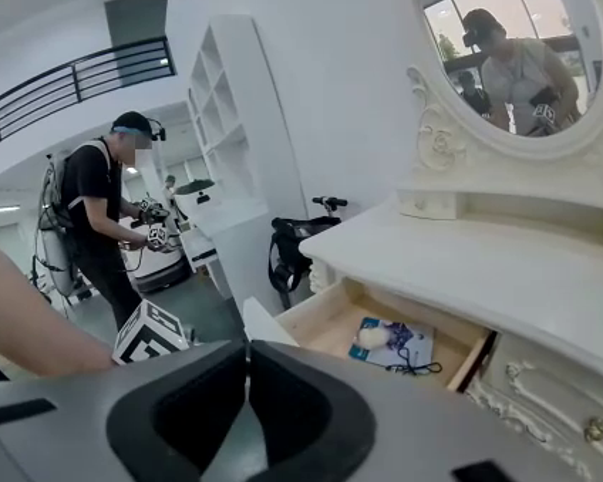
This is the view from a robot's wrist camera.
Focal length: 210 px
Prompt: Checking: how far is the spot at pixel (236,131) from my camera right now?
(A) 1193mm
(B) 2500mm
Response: (A) 1193mm

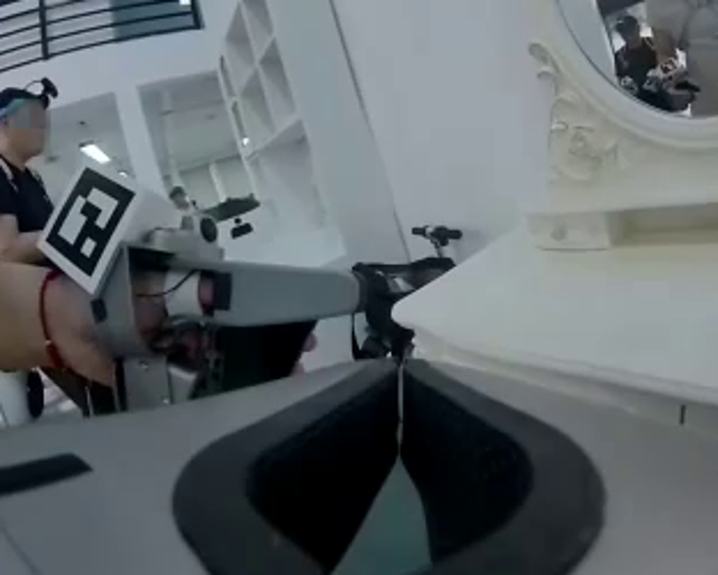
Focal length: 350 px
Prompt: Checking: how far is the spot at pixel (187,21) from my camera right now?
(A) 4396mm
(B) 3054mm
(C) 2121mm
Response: (B) 3054mm

